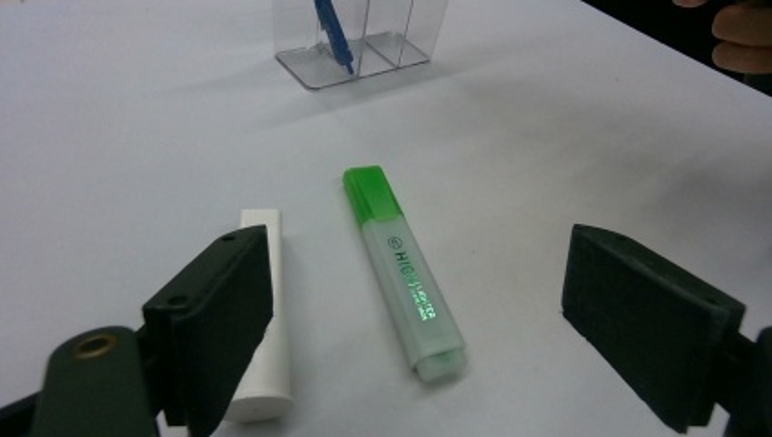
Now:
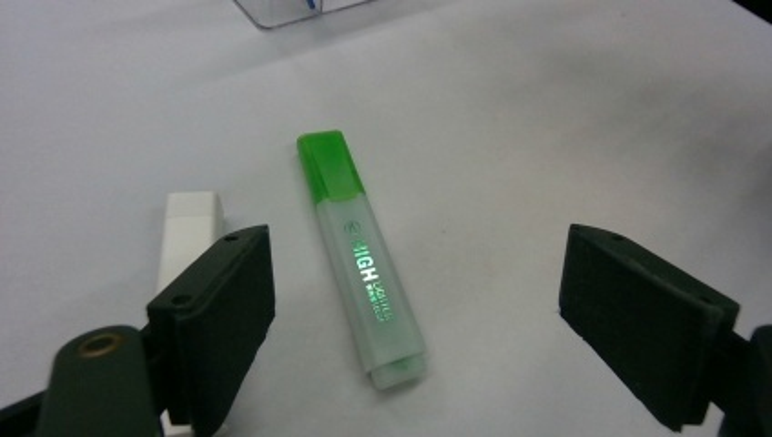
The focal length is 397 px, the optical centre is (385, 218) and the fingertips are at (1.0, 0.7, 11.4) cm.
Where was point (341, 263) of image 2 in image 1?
[386, 271]
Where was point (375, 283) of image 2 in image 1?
[418, 287]
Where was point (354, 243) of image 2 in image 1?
[397, 255]
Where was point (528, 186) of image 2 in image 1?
[545, 215]
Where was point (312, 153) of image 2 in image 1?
[357, 183]
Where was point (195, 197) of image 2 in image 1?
[264, 214]
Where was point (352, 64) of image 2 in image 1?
[386, 116]
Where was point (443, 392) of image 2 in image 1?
[482, 389]
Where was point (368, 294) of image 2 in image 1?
[412, 296]
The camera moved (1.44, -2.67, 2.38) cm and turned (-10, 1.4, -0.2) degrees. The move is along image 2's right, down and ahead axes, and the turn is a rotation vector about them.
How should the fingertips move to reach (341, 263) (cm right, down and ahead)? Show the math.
Same point in image 1: (386, 271)
Lens distortion: small
Without the rotation = (386, 271) rotated by (10, -1.4, 0.2) degrees = (376, 201)
Parallax in y = 201 - 263 = -62 px
Pixels from centre = 201 - 218 = -17 px
Depth = (focal length · move down - pixels from centre · move ahead) / parallax = (397 · (-2.67) - (-17) · 2.38) / (-62) = (-1059.99 - (-40.46)) / (-62) = -1019.53 / (-62) = 16.4 cm
Right of the camera = (x - centre x) · depth / focal length = (341 - 385) · 16.4 / 397 = -1.8 cm
Down from the camera = (y - centre y) · depth / focal length = (263 - 218) · 16.4 / 397 = 1.9 cm
From the fingertips = (right, down, depth) - fingertips = (-1.8, 1.9, 16.4) - (1.0, 0.7, 11.4) = (-2.8, 1.2, 5.0) cm
Would closing now pinch that exact spot? no
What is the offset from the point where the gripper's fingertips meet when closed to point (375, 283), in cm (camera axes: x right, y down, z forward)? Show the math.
Same point in image 1: (418, 287)
Lens distortion: small
Without the rotation = (418, 287) rotated by (10, -1.4, 0.2) degrees = (408, 217)
Parallax in y = 217 - 283 = -66 px
Pixels from centre = 217 - 218 = -1 px
Depth = (focal length · move down - pixels from centre · move ahead) / parallax = (397 · (-2.67) - (-1) · 2.38) / (-66) = (-1059.99 - (-2.38)) / (-66) = -1057.61 / (-66) = 16.0 cm
Right of the camera = (x - centre x) · depth / focal length = (375 - 385) · 16.0 / 397 = -0.4 cm
Down from the camera = (y - centre y) · depth / focal length = (283 - 218) · 16.0 / 397 = 2.6 cm
From the fingertips = (right, down, depth) - fingertips = (-0.4, 2.6, 16.0) - (1.0, 0.7, 11.4) = (-1.4, 1.9, 4.6) cm
Would closing now pinch that exact spot? no
